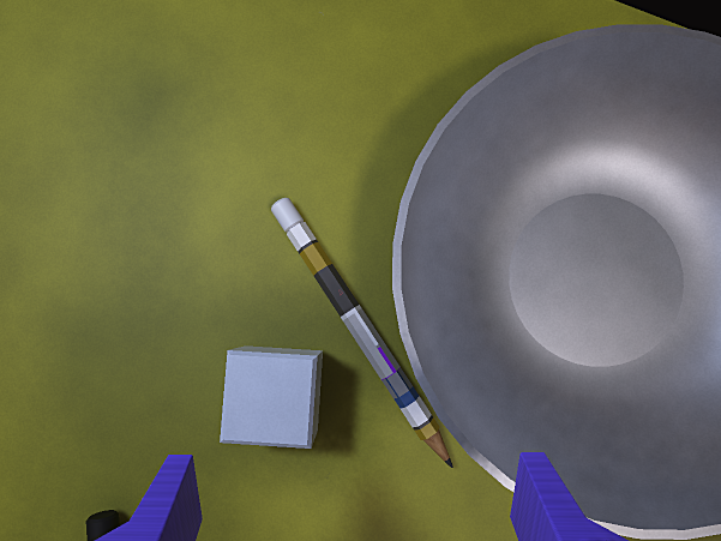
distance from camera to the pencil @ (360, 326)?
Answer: Approximately 20.9 cm.
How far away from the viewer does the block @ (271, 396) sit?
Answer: Depth: 18.2 cm.
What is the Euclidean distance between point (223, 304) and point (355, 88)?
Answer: About 11.1 cm, straight-line.
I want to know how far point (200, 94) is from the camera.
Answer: Estimated at 22.7 cm.
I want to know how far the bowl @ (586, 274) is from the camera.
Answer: 21.6 cm or so.
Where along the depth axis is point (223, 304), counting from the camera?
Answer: 21.8 cm, roughly.
